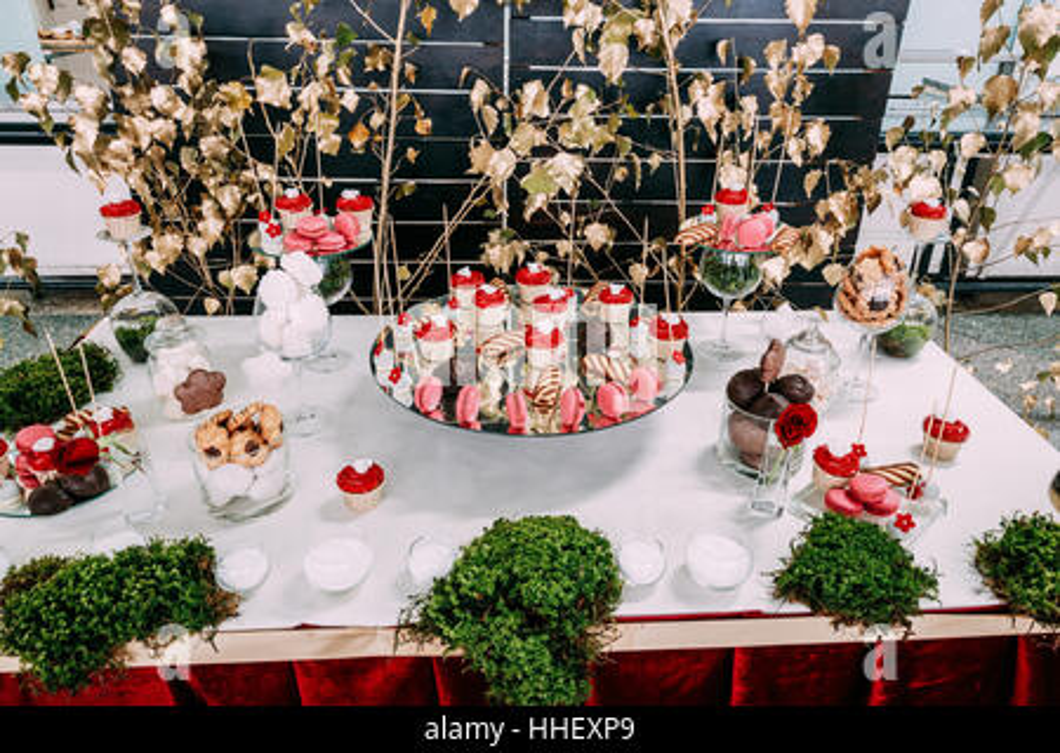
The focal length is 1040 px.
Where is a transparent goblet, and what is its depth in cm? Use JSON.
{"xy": [729, 290], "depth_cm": 145.9}
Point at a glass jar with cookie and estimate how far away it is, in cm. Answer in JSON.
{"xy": [870, 307], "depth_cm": 133.1}
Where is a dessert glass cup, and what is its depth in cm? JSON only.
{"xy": [300, 410], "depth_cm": 135.9}
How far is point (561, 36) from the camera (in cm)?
199.4
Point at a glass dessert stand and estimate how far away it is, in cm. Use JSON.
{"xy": [526, 389], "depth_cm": 125.0}
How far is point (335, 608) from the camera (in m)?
1.088
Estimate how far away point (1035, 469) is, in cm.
127.4
